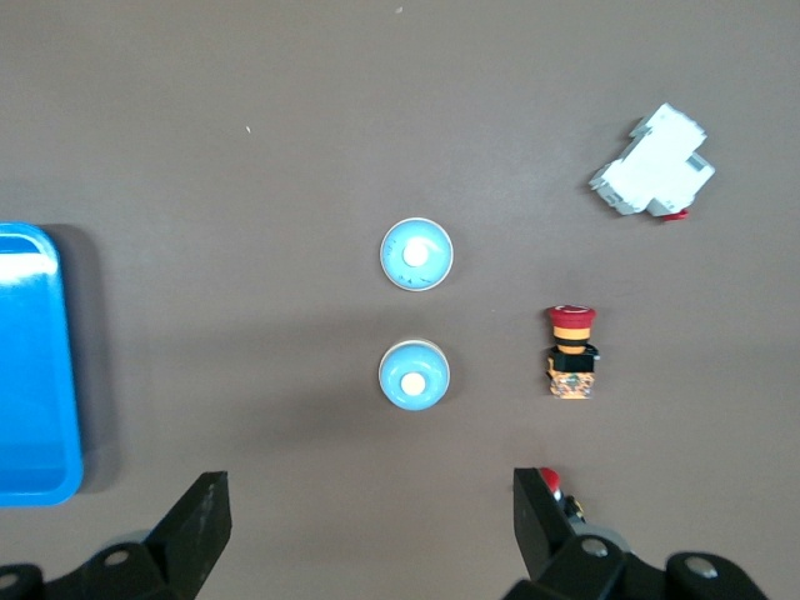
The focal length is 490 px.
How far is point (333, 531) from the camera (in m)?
0.468
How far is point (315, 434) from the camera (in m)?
0.459
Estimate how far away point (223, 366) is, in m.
0.457
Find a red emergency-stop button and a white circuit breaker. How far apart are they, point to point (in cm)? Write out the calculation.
Red emergency-stop button: at (571, 353), depth ≈ 40.6 cm
White circuit breaker: at (653, 163), depth ≈ 37.7 cm
Difference in the image plane ≈ 16.2 cm
Depth difference = 40.6 − 37.7 = 2.9 cm
Straight-line distance = √(difference in the image plane² + depth difference²) = √(16.2² + 2.9²) = 16.5 cm
